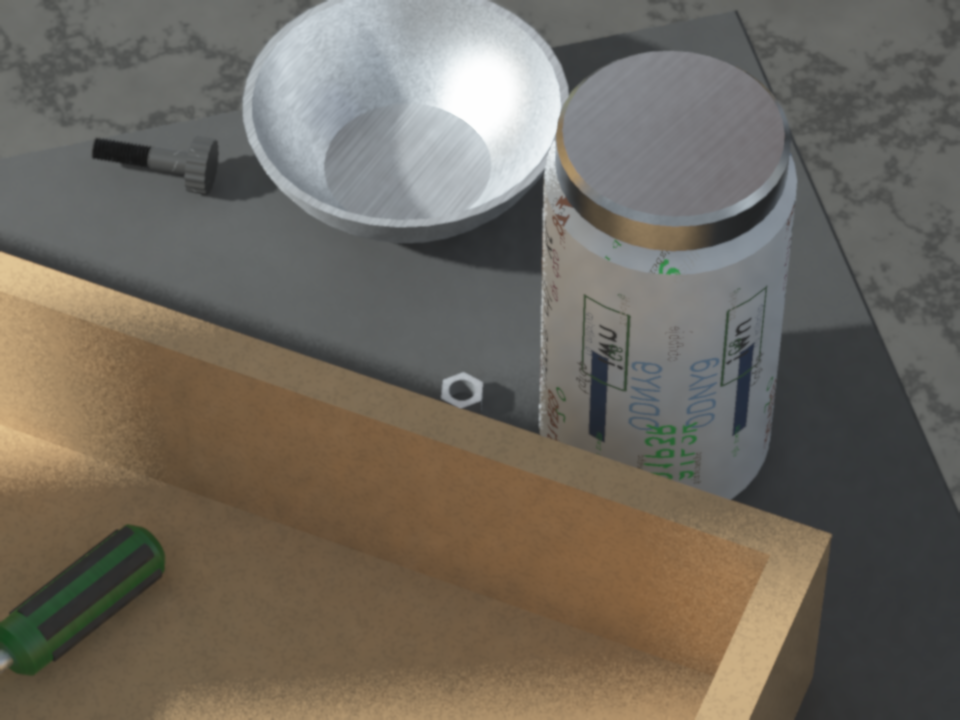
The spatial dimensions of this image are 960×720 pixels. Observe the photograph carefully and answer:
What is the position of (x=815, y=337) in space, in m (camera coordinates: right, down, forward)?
(0.111, -0.007, 1.159)

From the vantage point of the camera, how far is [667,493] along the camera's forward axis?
1027mm

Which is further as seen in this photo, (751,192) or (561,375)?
(561,375)

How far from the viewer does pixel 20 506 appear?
1113mm

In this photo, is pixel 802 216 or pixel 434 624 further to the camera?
pixel 802 216

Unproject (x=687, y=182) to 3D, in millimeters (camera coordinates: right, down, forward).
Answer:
(59, -51, 1006)

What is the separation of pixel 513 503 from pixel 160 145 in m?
0.235

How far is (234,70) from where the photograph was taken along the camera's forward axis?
2.239m

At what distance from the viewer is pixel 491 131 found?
3.960 ft

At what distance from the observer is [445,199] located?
3.908 ft

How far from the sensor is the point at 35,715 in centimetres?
106.5

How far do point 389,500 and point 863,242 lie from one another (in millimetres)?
1114

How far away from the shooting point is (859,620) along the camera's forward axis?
3.575ft

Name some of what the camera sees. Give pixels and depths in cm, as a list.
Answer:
- bowl (404, 114): 121.5 cm
- screwdriver (80, 599): 106.8 cm

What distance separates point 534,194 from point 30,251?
17.1cm

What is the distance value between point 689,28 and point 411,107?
10.6cm

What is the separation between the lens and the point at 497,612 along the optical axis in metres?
1.088

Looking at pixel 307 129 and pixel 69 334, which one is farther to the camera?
pixel 307 129
